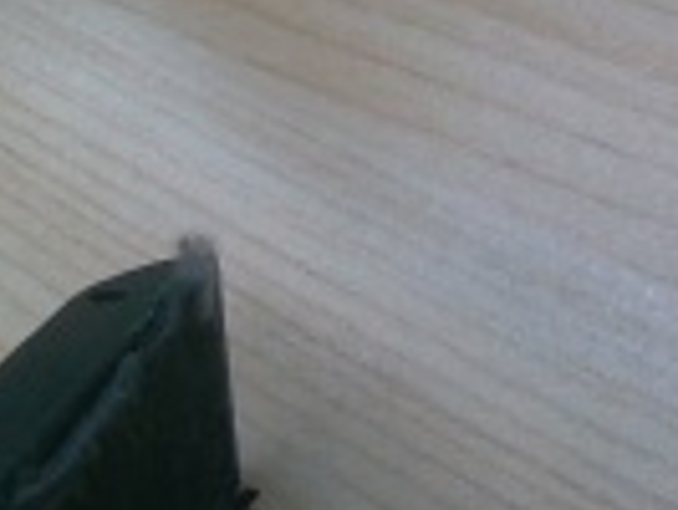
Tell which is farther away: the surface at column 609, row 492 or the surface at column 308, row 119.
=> The surface at column 308, row 119
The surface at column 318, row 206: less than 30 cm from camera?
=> Yep
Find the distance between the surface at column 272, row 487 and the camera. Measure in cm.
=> 10.9 cm
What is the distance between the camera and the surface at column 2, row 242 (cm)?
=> 12.7 cm
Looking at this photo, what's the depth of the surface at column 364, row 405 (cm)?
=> 11.1 cm
